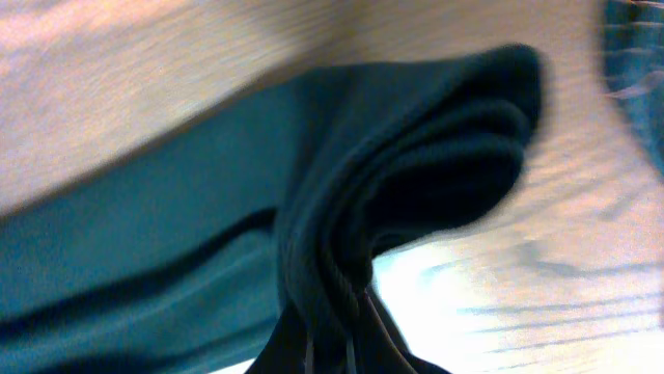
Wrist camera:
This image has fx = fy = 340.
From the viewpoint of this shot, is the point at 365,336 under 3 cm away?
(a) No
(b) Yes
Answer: a
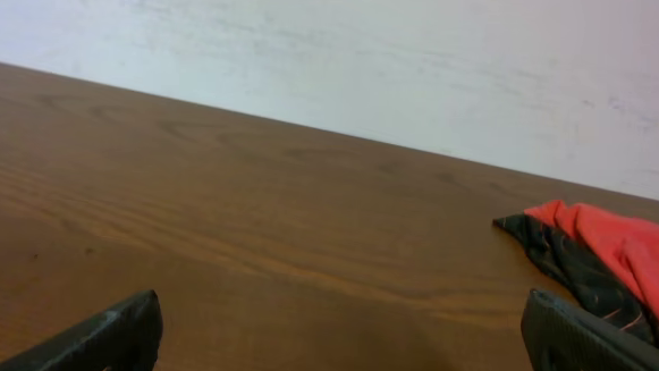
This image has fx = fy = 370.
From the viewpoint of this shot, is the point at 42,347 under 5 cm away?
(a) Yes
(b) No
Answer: b
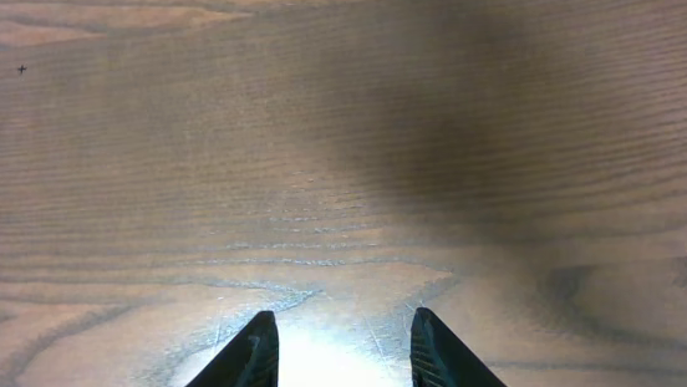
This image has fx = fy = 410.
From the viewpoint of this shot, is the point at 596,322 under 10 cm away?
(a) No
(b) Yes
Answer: a
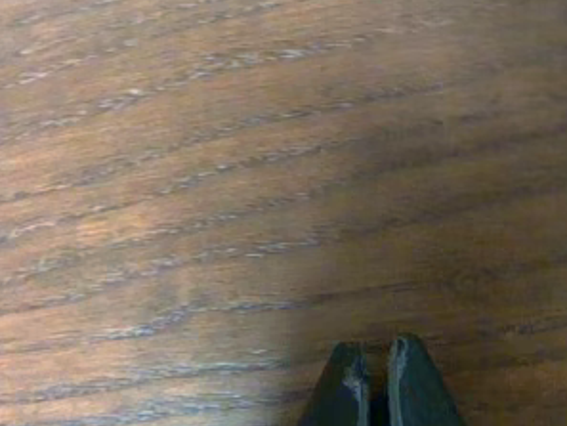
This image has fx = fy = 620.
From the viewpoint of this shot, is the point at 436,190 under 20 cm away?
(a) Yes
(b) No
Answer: a
